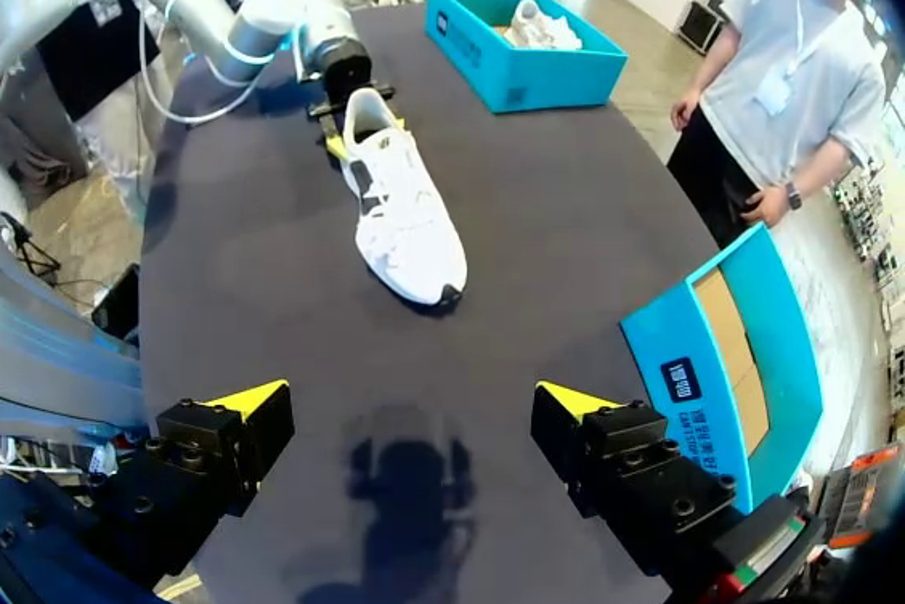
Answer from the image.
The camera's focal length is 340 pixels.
[request] In terms of width, is the shoe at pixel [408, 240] smaller than 200 mm?
[reply] Yes.
[request] In this photo, which way must the shoe travel vertically to reach the shoebox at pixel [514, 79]: up or down?
[reply] Up.
